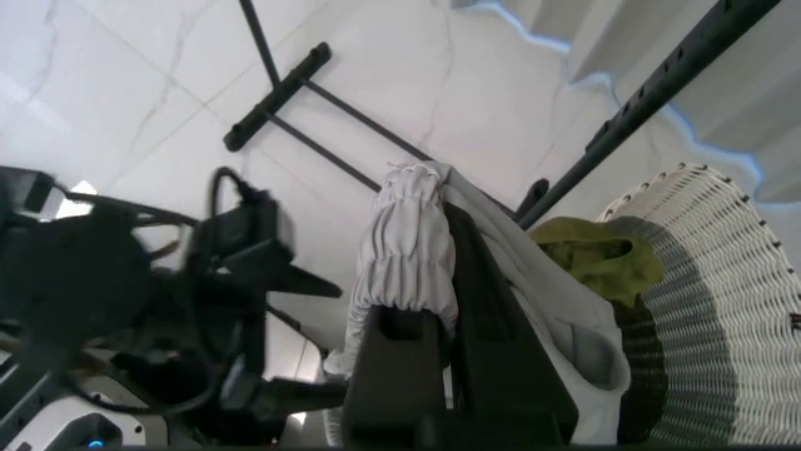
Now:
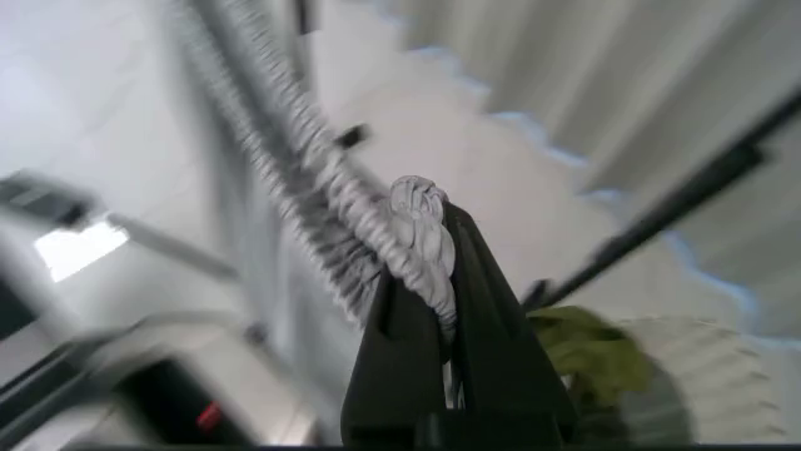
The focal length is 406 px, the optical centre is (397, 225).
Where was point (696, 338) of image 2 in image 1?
[705, 216]
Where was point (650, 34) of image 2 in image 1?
out of view
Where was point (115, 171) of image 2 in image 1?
[70, 142]
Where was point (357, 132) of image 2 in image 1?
[319, 50]
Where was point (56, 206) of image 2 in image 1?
[17, 190]
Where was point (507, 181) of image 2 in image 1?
[490, 80]
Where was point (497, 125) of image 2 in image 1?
[472, 19]
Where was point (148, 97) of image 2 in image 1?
[83, 53]
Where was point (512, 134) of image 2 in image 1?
[490, 27]
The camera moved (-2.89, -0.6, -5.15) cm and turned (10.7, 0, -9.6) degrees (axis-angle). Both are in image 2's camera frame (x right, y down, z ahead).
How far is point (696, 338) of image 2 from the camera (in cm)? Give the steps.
Same point in image 1: (705, 216)
Lens distortion: small
Without the rotation = (705, 216) rotated by (-10.7, 0, 9.6) degrees = (704, 345)
Disparity in x = 704 - 696 = 8 px, too small to triangulate
Depth ≈ 65.5 cm
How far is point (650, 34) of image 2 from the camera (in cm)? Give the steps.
Same point in image 1: out of view, so can't triangulate
Depth ≈ 94.8 cm
